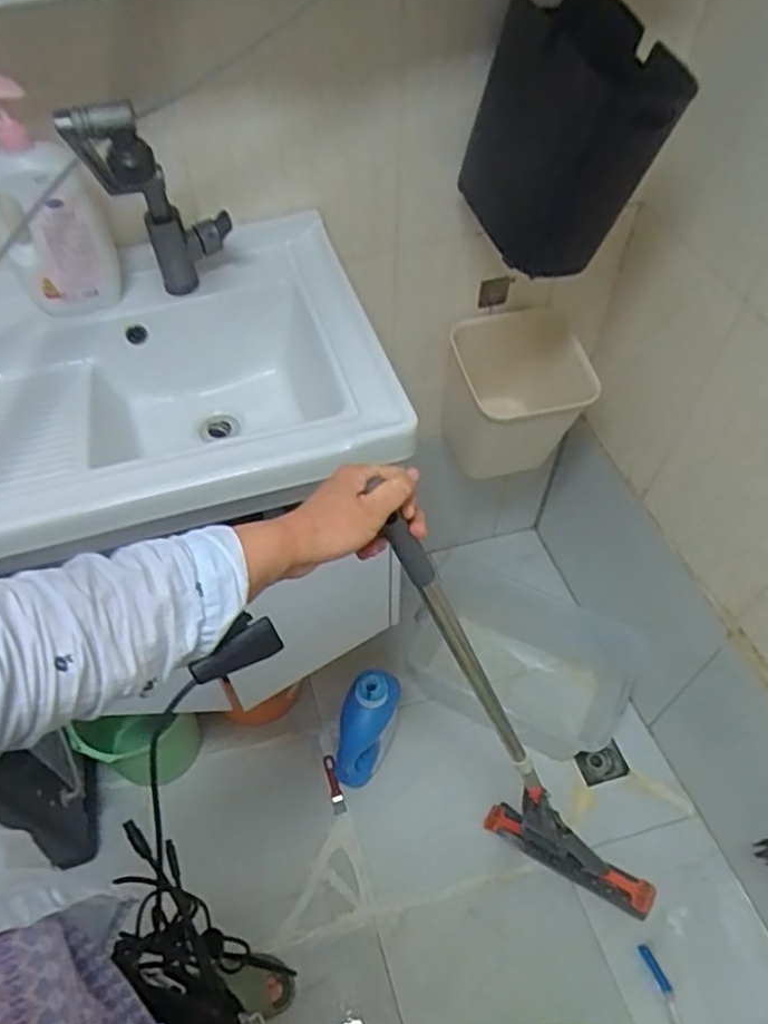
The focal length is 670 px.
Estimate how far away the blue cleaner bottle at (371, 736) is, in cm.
142.5
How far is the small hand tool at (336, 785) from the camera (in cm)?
153.3
